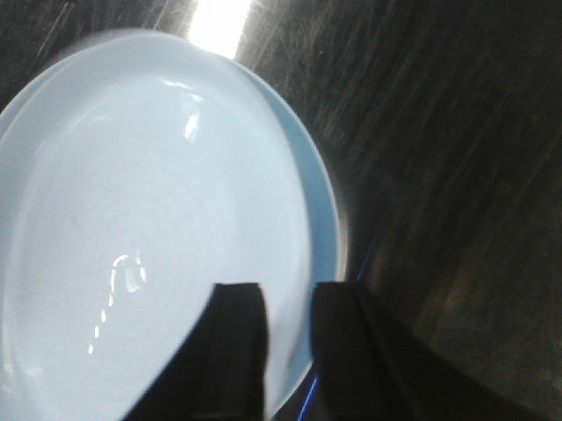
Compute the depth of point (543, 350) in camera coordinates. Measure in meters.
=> 0.160 m.
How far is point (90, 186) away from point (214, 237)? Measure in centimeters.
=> Around 6.6 cm.
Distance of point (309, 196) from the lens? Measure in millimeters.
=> Close to 174 mm.
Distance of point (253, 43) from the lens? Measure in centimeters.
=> About 19.3 cm from the camera.
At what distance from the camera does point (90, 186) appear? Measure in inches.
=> Around 7.9 in.
